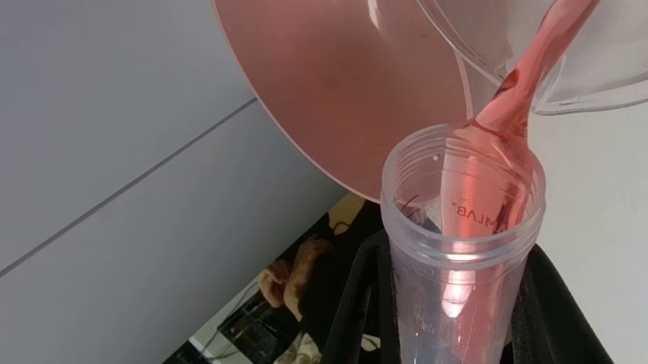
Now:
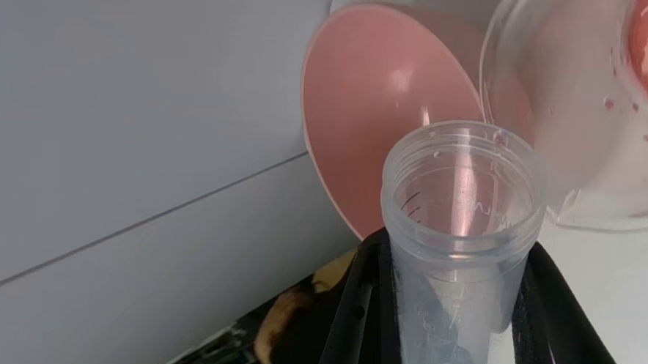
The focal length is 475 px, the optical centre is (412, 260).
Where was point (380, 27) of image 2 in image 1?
out of view
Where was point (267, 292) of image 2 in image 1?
[277, 245]
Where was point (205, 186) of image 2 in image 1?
[163, 146]
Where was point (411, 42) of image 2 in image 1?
out of view
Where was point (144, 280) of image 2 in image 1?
[133, 258]
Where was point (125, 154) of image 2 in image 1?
[50, 127]
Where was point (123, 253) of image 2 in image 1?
[97, 235]
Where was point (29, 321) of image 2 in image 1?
[24, 322]
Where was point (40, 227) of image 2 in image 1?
out of view
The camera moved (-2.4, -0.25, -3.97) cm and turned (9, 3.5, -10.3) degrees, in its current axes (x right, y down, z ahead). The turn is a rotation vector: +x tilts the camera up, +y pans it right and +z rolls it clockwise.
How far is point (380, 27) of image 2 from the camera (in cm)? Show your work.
In image 1: out of view, so can't triangulate
Depth by eye ≈ 24.6 cm
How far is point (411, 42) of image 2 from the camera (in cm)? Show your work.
In image 1: out of view, so can't triangulate
Depth by eye ≈ 26.6 cm
